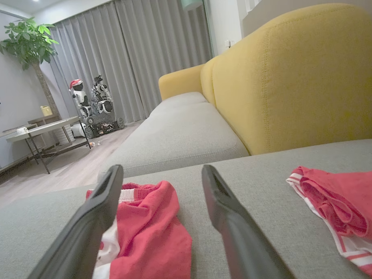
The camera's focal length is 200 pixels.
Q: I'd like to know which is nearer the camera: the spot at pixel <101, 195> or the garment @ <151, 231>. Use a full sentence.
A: The spot at pixel <101, 195> and the garment @ <151, 231> differ in depth, and the closer of them is the spot at pixel <101, 195>.
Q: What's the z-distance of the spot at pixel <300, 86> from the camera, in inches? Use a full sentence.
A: From the lens, the spot at pixel <300, 86> is about 21.7 in away.
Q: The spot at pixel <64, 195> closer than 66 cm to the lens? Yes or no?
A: Yes
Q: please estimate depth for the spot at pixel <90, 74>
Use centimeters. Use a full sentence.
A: Measured from the camera, the spot at pixel <90, 74> is 370.4 cm away.
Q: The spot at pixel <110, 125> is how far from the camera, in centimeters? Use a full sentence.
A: The z-distance from the camera to the spot at pixel <110, 125> is 336.1 cm.
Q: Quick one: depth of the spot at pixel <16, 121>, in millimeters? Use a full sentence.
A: The spot at pixel <16, 121> lies at roughly 2564 mm from the camera.
